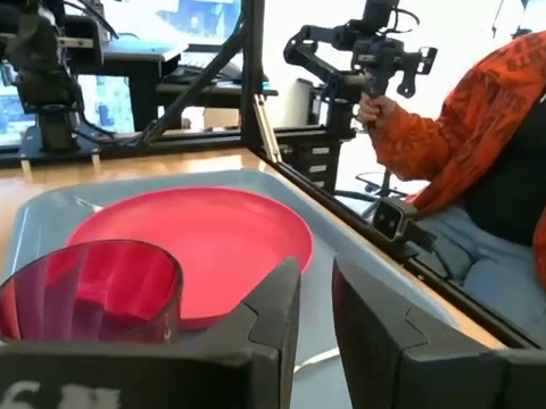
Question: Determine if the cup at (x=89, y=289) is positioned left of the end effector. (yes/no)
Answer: yes

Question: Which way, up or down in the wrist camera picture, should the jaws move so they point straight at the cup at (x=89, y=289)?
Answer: down

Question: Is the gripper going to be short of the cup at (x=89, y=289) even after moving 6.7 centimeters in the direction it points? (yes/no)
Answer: yes

